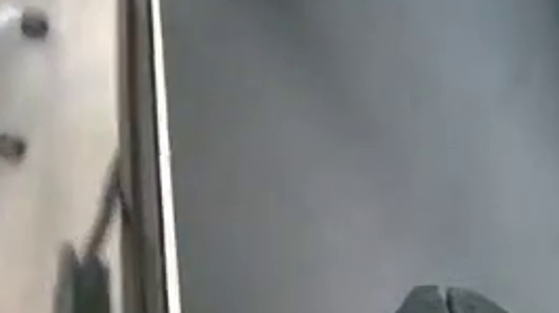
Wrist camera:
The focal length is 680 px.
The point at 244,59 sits 33.6 centimetres from the camera.
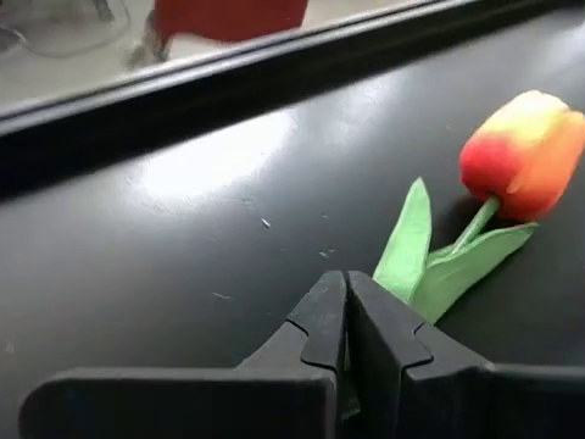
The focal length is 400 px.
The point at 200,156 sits 16.2 centimetres from the camera.
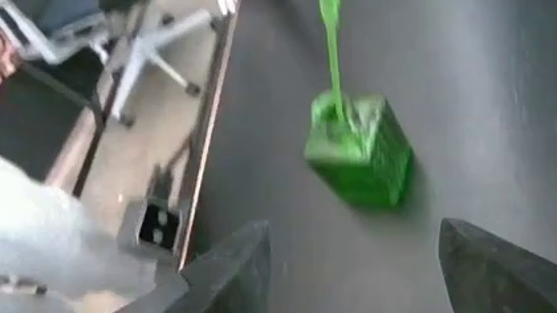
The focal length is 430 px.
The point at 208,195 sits 42.3 centimetres from the camera.
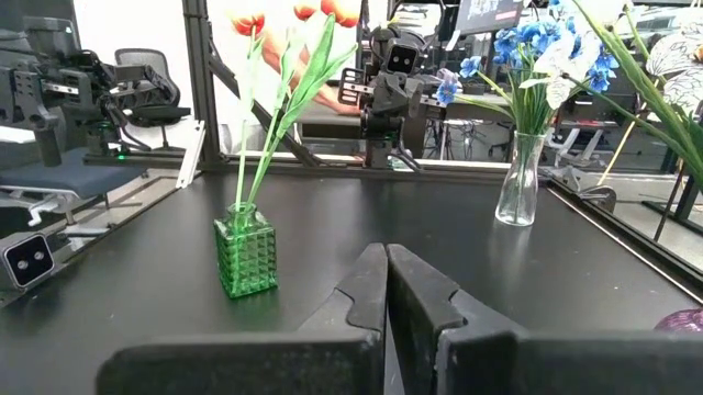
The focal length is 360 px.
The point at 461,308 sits 6.6 centimetres from the camera.
